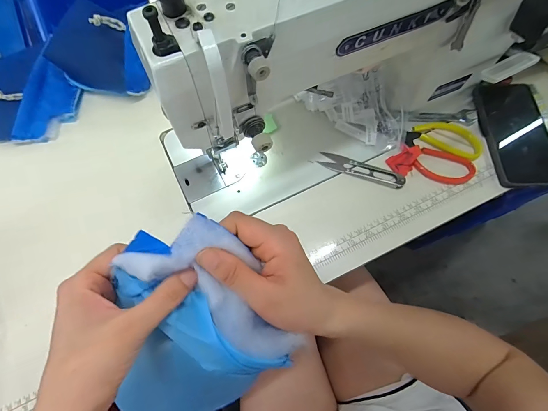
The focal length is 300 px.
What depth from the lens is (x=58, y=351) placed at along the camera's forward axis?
0.18 meters

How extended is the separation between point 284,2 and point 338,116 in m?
0.23

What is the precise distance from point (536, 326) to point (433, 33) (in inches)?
39.30

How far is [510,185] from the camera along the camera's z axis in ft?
1.32

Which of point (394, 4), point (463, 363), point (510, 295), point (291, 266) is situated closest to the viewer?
point (291, 266)

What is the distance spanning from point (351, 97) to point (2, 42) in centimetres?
73.7

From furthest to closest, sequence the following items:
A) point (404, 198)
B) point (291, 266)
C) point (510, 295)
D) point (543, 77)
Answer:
1. point (510, 295)
2. point (543, 77)
3. point (404, 198)
4. point (291, 266)

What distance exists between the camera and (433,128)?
0.44 m

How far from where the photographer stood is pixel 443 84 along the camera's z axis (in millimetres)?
416

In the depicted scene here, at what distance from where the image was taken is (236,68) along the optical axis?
9.23 inches

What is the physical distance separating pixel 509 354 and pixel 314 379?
0.894ft

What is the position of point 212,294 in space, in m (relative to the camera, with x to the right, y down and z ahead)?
(-0.048, 0.068, 0.224)

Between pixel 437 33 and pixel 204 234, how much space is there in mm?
307

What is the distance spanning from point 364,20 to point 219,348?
0.28 metres

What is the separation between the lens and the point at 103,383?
175 millimetres

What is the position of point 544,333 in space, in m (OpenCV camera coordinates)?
(0.737, 0.351, 0.857)

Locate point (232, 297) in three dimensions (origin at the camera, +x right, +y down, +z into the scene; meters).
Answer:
(-0.033, 0.072, 0.229)

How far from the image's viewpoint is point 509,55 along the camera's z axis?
0.41 metres

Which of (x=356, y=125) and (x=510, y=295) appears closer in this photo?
(x=356, y=125)

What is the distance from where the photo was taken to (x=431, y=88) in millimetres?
412

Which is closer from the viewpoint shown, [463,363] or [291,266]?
[291,266]

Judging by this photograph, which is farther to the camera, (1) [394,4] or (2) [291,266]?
(1) [394,4]

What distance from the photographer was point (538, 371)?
0.29 meters
